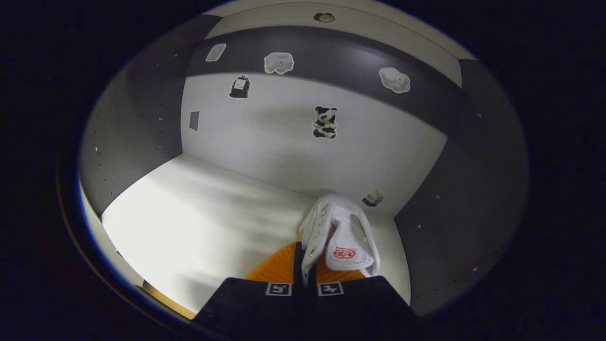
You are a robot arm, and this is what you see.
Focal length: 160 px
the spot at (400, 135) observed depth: 184 mm
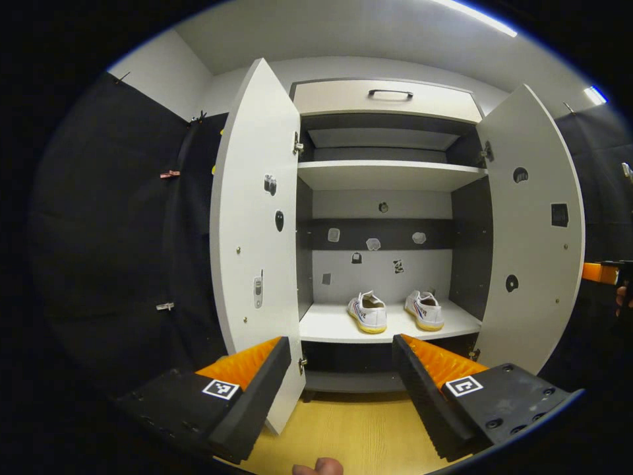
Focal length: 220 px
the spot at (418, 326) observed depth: 443 mm
